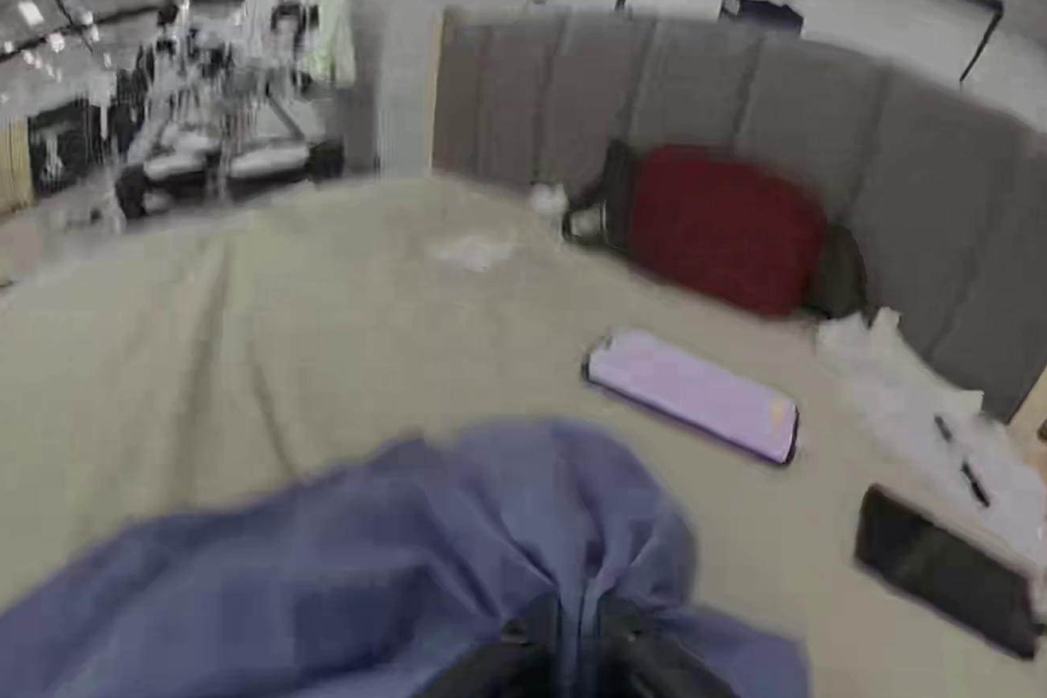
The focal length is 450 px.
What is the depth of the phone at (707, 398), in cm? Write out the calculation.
Physical size ≈ 15.7 cm
Opposite edges: (593, 347), (797, 438)
Size in pixels = √((797 − 593)² + (438 − 347)²) = 223 px
Distance = focal length × physical size ÷ size in pixels = 450 × 15.7 ÷ 223 = 31.7 cm
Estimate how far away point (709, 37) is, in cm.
42.6
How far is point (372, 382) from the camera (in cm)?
26.3
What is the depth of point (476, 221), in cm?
54.9
